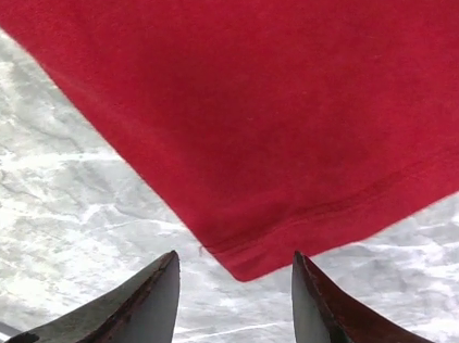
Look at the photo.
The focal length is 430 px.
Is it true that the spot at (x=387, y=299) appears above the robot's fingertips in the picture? no
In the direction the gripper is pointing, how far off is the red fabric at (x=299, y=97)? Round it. 3 cm
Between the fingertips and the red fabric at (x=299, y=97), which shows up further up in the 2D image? the red fabric at (x=299, y=97)
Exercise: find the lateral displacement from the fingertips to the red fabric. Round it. 2 cm right
